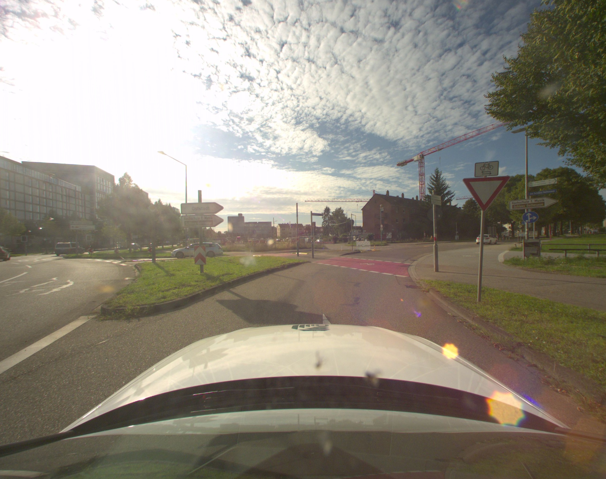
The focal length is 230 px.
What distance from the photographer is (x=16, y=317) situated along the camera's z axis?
15.6 feet

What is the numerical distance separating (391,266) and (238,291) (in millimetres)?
8456

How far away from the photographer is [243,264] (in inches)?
489

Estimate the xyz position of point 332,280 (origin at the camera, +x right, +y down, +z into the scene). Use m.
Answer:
(0.92, 1.52, 8.23)

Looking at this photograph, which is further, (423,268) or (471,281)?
(423,268)

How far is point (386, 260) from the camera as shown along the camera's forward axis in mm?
14794

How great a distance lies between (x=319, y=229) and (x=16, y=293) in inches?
1154

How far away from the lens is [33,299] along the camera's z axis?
20.0 ft

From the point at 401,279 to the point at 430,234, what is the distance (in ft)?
193

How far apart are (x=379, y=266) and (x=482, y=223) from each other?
216 feet

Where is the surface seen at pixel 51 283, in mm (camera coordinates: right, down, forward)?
(-9704, 1708, 8605)

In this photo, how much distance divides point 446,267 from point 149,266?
51.5 ft

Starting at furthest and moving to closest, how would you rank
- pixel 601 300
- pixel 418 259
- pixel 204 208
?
pixel 418 259
pixel 204 208
pixel 601 300

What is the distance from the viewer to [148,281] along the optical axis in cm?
765

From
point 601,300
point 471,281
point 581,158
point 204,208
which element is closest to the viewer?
point 601,300

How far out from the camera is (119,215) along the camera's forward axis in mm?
38879

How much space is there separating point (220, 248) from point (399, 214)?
50638mm

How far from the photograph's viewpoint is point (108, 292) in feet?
23.1

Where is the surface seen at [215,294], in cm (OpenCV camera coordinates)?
(-259, 157, 643)

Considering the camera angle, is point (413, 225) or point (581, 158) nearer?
point (581, 158)

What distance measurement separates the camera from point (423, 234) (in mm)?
56165

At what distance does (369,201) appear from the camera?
63.5 metres

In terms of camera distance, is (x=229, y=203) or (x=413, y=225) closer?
(x=229, y=203)
